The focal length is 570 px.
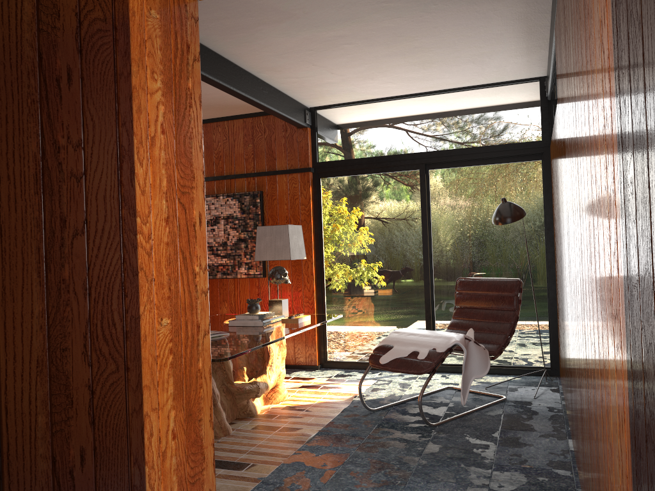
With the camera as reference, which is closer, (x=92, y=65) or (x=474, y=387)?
(x=92, y=65)

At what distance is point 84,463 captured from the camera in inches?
49.6

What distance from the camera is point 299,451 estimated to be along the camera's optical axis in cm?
328

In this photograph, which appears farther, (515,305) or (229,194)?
(229,194)

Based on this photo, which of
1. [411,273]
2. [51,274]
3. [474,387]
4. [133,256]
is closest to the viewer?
[51,274]

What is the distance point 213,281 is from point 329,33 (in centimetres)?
306

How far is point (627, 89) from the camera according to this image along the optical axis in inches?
37.3

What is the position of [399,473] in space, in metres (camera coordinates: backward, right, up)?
(-2.90, 0.37, -1.16)

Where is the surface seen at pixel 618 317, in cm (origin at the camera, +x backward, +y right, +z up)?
(-116, 60, -15)

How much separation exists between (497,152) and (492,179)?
9.7 inches

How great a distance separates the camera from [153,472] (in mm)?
1484

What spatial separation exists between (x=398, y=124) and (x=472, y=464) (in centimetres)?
327

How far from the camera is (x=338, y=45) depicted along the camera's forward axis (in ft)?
12.9

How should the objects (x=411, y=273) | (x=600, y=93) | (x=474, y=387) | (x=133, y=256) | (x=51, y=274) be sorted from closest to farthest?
(x=51, y=274) → (x=600, y=93) → (x=133, y=256) → (x=474, y=387) → (x=411, y=273)

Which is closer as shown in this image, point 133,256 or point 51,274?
point 51,274

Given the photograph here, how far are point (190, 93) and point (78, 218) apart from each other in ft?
2.03

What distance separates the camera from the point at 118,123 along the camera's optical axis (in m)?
1.41

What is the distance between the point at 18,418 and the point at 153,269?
20.1 inches

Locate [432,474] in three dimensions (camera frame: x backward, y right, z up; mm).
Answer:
(-2863, 531, -1157)

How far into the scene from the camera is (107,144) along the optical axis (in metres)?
1.37

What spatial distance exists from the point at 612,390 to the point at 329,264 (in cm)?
430

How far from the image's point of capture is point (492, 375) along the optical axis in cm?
499

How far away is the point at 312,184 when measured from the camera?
18.4 ft
